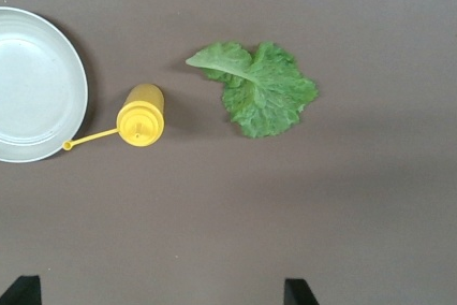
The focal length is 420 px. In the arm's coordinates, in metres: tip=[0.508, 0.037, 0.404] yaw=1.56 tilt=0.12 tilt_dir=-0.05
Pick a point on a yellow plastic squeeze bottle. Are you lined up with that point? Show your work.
Yellow plastic squeeze bottle: pixel (139, 118)
Where the gripper would land: (183, 111)
Offset right in the image ≈ -0.040 m
Offset up in the image ≈ 0.021 m
Image right, in the arm's axes = (cos(yaw), sin(yaw)) = (cos(1.56), sin(1.56)) = (0.011, 1.000)
Image up, in the arm's axes = (-sin(yaw), cos(yaw)) = (-1.000, 0.011)
Move = offset right * image right + offset up * image up = -0.040 * (0.011, 1.000) + 0.021 * (-1.000, 0.011) = (-0.021, -0.040) m
New position = tip + move = (0.508, 0.037) + (-0.021, -0.040) = (0.487, -0.003) m
Distance to move = sqrt((-0.021)^2 + (-0.040)^2) = 0.045 m
Lined up (within 0.02 m)? 0.045 >= 0.02, so no
